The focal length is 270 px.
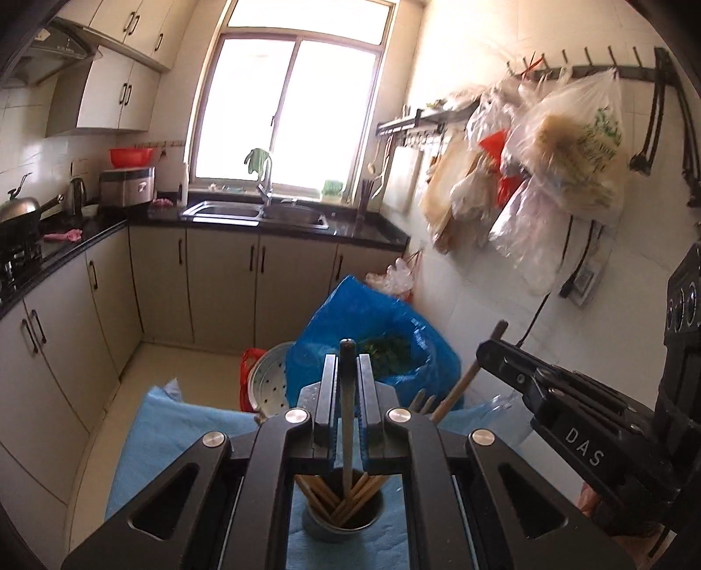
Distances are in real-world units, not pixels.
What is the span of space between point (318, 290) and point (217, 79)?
1.58 metres

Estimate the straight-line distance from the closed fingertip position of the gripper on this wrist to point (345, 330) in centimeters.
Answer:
53.0

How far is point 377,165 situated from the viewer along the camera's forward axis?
151.2 centimetres

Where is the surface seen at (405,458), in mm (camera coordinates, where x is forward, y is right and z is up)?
(66, 16, -47)

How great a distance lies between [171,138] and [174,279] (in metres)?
0.96

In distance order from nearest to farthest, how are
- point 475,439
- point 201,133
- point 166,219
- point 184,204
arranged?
point 475,439
point 166,219
point 184,204
point 201,133

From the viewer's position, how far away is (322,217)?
4.661ft

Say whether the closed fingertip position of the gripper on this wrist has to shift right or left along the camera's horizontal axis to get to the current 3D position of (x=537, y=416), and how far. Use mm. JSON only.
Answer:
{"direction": "right", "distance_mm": 74}

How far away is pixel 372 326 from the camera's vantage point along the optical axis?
0.70 meters

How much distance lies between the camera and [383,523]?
0.27 meters

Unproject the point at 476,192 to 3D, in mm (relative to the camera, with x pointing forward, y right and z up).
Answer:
(682, 374, 295)

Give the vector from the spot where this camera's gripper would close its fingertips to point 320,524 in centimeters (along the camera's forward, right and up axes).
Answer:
(6.2, -2.7, -19.3)

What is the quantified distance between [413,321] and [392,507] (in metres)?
0.46

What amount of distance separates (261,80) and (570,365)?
204.7 cm

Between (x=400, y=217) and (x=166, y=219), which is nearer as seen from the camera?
(x=166, y=219)

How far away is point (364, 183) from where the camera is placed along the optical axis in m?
1.56

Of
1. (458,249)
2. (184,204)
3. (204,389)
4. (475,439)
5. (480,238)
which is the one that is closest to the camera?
(475,439)

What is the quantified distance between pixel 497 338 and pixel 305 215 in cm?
128.2

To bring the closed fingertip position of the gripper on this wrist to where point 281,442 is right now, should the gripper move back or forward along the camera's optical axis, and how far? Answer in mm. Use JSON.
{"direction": "back", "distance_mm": 64}

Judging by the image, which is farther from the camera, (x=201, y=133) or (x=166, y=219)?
(x=201, y=133)

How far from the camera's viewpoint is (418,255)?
116.3 cm

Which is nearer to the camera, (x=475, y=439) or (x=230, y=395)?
(x=475, y=439)

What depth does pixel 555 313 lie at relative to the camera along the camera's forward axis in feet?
1.58

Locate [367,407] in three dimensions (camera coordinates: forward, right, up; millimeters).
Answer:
(84, 6, -38)

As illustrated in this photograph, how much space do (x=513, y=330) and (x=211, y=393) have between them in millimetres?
1296

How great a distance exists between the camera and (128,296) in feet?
3.51

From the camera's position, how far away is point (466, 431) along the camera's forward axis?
43.8 centimetres
